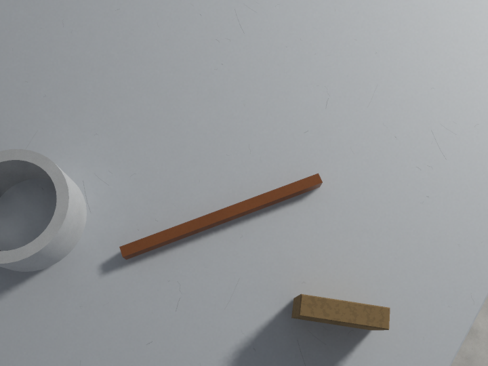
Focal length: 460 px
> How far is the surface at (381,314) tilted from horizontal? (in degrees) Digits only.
0
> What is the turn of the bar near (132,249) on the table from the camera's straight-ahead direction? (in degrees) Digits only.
64
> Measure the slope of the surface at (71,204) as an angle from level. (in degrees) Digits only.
89
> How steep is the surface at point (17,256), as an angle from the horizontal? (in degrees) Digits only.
1
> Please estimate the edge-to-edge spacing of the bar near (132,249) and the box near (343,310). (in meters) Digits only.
0.084
